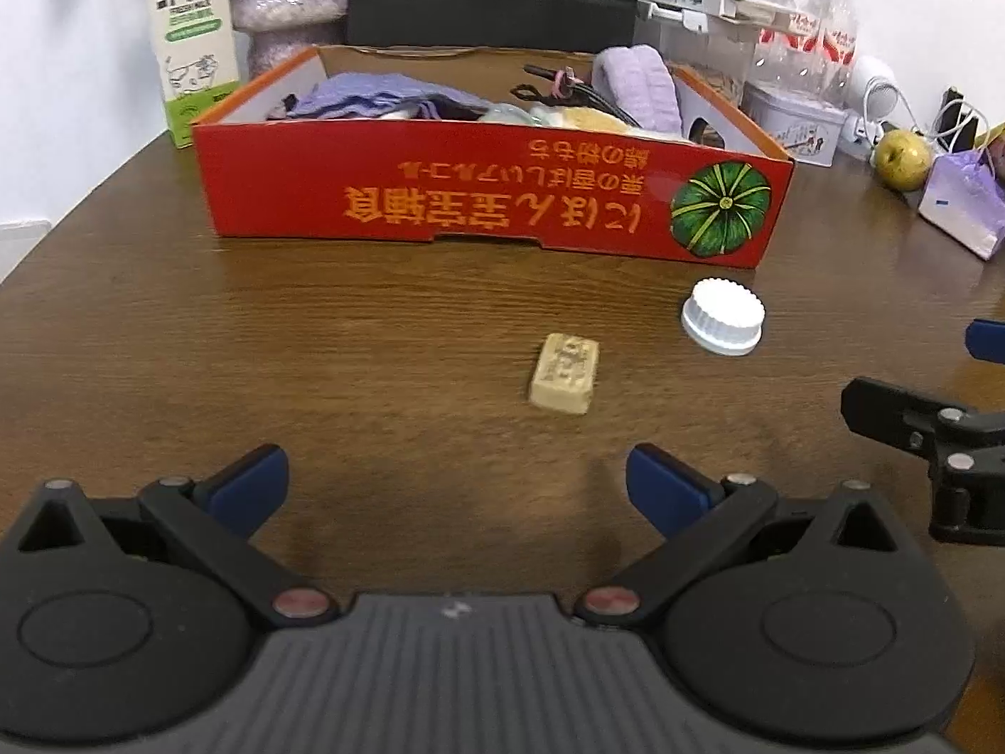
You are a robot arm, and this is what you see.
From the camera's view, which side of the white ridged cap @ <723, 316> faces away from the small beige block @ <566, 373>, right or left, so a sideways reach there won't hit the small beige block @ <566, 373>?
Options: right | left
right
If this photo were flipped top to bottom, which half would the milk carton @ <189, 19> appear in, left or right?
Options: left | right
left
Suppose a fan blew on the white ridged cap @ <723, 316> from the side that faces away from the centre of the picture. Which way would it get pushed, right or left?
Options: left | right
left
